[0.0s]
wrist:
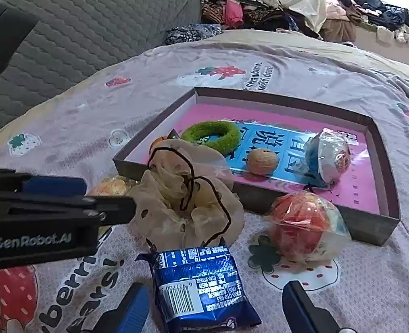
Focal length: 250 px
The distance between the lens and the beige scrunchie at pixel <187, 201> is 20.4 centimetres.
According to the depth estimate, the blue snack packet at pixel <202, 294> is 13.1 centimetres from the camera.
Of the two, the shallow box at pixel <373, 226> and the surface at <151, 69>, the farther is the surface at <151, 69>.
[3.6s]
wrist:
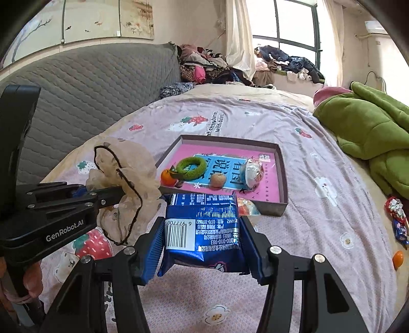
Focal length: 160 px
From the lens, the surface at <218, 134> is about 52.7 centimetres away.
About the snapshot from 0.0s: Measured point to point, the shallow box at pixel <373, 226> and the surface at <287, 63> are 57.1 centimetres apart.
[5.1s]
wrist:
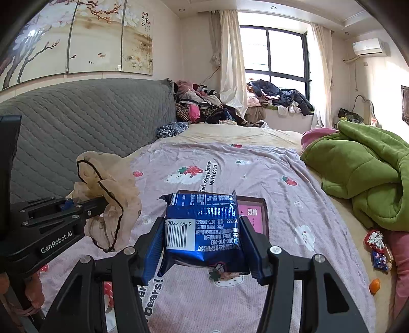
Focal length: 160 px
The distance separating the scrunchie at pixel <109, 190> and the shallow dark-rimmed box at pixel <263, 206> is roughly 46.0 centimetres.
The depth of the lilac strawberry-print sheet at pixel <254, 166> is 72.9 centimetres.
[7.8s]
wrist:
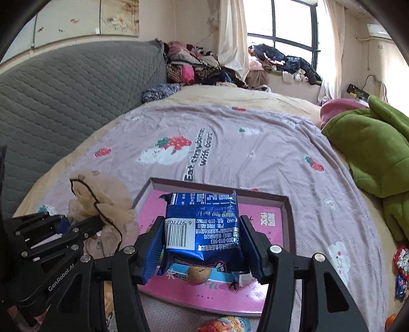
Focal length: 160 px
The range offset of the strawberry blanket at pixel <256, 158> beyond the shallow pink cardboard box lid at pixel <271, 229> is 15.8 centimetres.
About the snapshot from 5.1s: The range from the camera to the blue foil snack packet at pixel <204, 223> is 9.8 centimetres.
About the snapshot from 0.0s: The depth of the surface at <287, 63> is 62.7 centimetres.
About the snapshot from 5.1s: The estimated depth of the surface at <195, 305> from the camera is 23.2 centimetres.
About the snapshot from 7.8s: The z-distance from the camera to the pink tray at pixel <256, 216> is 28.6 centimetres.
